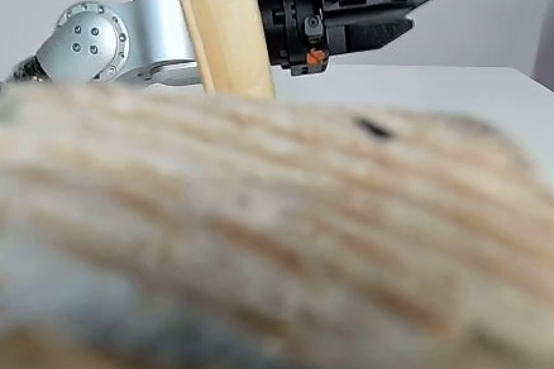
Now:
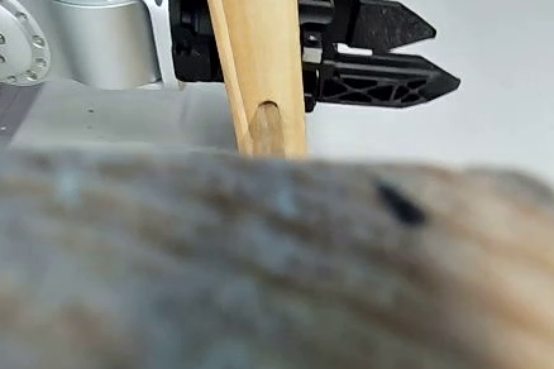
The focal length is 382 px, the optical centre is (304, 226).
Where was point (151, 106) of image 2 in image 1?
hidden
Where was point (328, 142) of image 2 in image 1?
hidden
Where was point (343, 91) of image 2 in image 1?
moved
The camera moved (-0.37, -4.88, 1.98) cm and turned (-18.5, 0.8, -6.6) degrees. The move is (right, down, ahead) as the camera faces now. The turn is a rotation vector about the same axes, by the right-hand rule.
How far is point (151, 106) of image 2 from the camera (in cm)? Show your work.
Same point in image 1: hidden, so can't triangulate
Depth by eye ≈ 36.5 cm
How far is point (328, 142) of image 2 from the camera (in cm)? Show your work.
Same point in image 1: hidden, so can't triangulate
Depth by eye ≈ 36.8 cm
